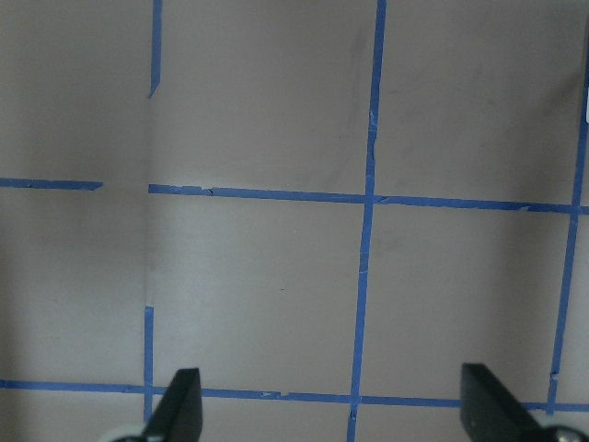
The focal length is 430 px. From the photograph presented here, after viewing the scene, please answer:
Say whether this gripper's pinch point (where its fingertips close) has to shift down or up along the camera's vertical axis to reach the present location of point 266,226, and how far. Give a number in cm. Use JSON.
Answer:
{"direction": "up", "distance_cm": 5.1}

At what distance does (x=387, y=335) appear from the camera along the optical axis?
19.71 inches

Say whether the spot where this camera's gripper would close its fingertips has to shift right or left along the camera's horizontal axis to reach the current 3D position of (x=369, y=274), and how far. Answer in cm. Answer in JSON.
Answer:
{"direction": "right", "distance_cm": 7.0}

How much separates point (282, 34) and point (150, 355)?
397 millimetres

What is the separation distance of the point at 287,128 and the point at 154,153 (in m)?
0.152

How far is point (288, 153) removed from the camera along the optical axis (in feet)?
1.567

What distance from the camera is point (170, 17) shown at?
461 millimetres

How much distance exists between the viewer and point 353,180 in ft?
1.579

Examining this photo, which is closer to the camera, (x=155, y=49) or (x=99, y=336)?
(x=155, y=49)

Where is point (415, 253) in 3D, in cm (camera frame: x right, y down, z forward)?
(13.3, 4.1, 49.1)

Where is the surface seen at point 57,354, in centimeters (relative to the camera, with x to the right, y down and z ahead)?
(-28.6, 16.0, 50.0)

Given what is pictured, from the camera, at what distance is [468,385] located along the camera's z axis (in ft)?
0.452

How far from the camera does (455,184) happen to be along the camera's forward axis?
483 millimetres

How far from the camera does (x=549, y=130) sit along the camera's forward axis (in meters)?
0.477

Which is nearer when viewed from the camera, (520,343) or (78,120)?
(78,120)

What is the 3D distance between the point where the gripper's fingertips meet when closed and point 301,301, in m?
0.338

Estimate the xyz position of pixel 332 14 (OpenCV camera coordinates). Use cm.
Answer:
(3.6, -22.2, 46.2)

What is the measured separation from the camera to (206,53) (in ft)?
1.527

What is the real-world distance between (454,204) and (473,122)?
0.095m

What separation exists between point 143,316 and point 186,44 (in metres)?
0.311

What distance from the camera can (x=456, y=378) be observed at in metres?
0.507

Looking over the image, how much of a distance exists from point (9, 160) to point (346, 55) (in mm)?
394

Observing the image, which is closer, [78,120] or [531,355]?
[78,120]

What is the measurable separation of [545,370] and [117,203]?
21.22 inches

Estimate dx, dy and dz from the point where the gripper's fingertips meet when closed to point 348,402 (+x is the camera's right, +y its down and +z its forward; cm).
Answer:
(4.7, 16.1, 35.0)
